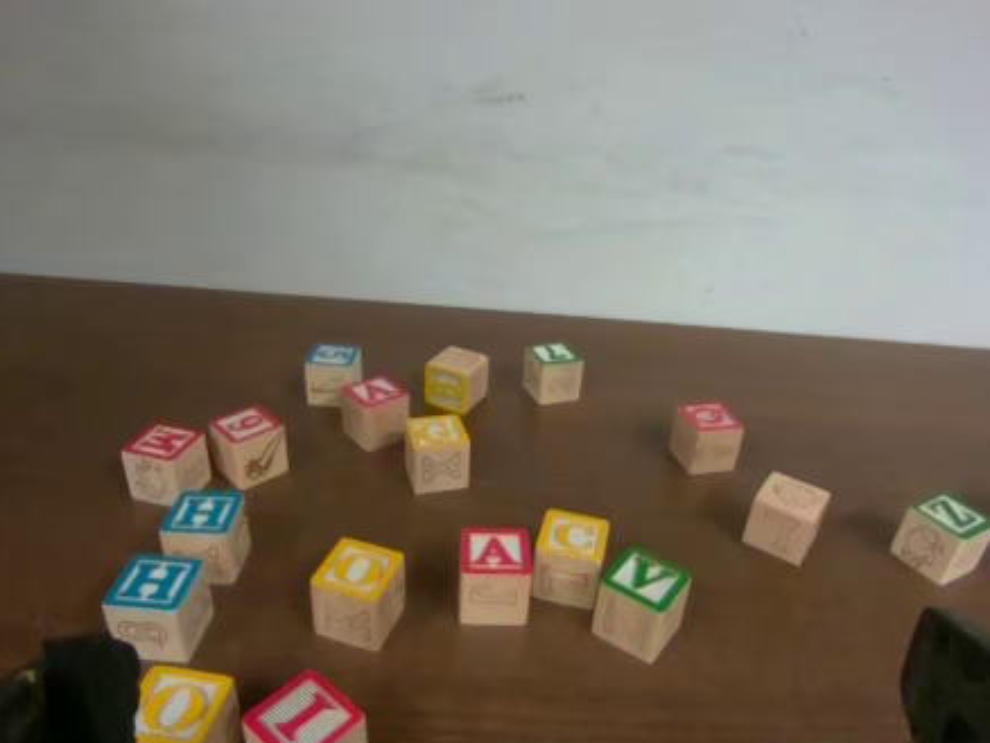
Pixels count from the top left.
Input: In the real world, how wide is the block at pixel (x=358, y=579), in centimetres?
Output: about 4cm
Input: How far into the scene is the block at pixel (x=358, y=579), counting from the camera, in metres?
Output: about 0.30m
